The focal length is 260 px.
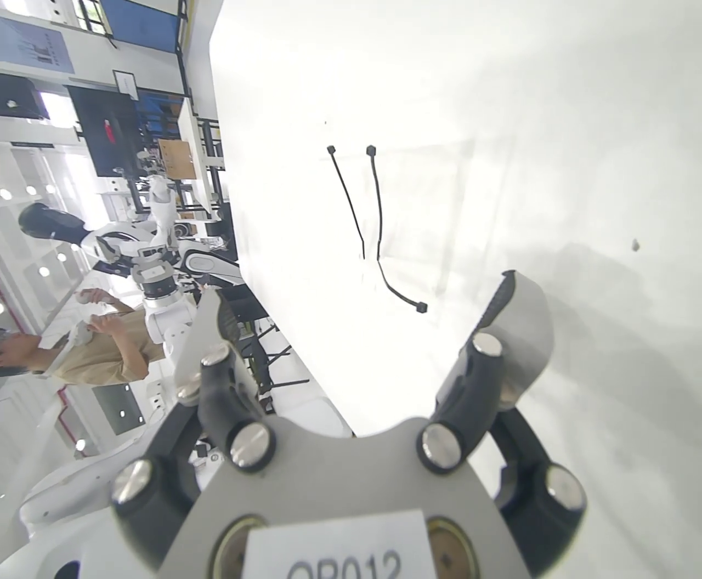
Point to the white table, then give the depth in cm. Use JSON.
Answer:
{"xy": [549, 137], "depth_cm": 10.8}

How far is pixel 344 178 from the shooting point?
23.4 centimetres

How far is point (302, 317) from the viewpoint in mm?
395

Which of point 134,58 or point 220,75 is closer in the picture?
point 220,75

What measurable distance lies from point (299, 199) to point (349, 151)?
123 mm

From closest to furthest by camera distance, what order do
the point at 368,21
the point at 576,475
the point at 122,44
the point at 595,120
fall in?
the point at 595,120 < the point at 576,475 < the point at 368,21 < the point at 122,44

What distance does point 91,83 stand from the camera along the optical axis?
3271 millimetres

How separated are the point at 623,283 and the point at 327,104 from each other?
250 mm

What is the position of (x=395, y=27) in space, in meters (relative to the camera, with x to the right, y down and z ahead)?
(0.025, -0.159, 0.159)

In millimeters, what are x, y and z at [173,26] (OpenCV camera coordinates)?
(-2444, -3305, 3243)

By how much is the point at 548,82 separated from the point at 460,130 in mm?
40

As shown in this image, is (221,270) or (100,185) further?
(100,185)

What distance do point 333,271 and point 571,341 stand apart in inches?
8.42

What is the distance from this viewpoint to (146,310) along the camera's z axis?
1.810 ft

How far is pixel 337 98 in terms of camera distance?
0.720ft

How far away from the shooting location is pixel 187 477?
6.8 centimetres

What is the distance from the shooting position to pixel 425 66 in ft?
0.483

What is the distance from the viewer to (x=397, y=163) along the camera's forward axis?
18.0cm
